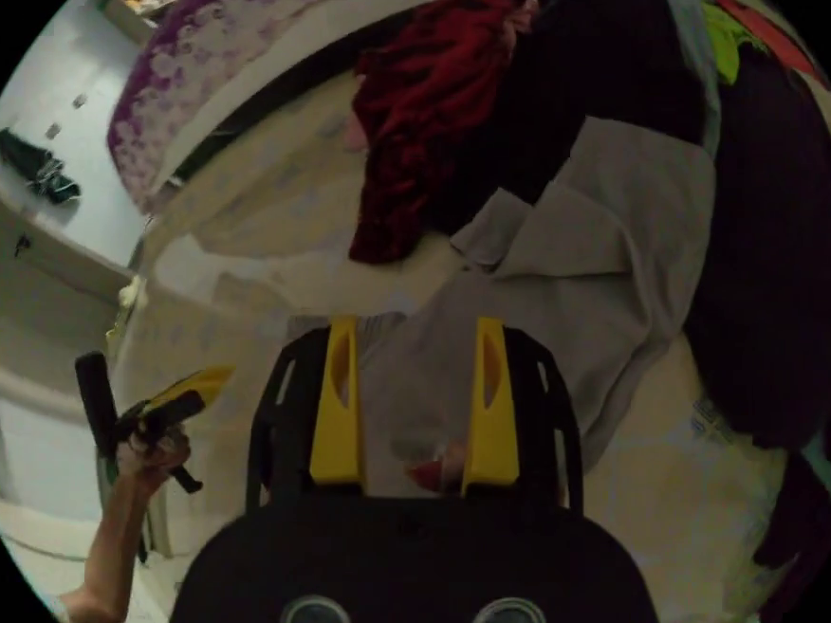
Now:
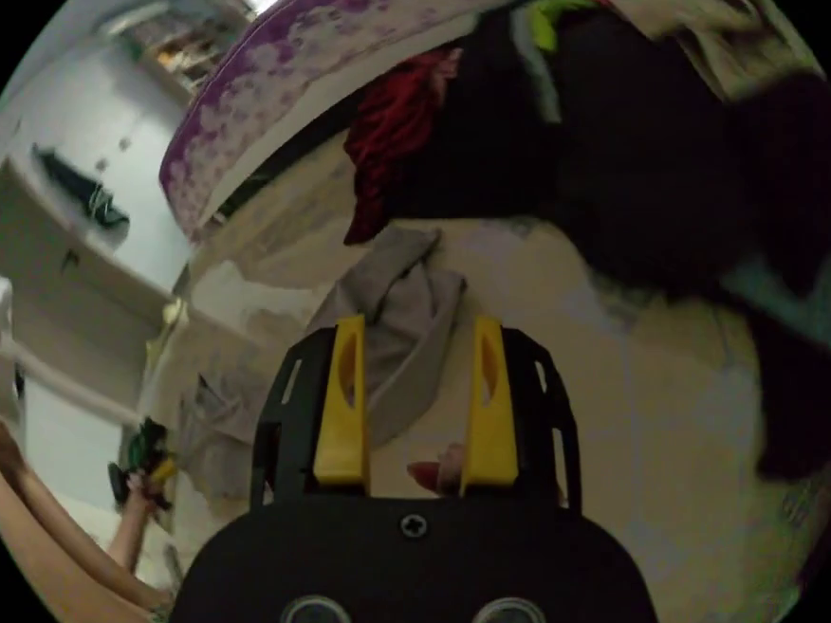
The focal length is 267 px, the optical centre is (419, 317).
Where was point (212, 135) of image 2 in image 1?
[165, 83]
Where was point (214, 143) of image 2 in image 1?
[168, 93]
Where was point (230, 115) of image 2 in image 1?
[189, 55]
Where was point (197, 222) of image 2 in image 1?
[150, 189]
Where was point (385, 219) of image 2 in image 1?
[423, 230]
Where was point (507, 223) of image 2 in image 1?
[622, 294]
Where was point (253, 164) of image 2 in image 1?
[216, 117]
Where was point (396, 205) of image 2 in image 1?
[441, 212]
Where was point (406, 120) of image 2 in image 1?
[468, 82]
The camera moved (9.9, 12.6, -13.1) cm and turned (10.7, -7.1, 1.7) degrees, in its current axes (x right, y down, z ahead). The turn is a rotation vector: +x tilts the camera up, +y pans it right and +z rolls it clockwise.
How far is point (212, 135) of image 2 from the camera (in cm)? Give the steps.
Match in image 1: (165, 83)
Lens distortion: too large to triangulate
Depth by eye ≈ 62.8 cm
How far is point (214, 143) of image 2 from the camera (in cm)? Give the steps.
Match in image 1: (168, 93)
Lens distortion: too large to triangulate
Depth by eye ≈ 65.6 cm
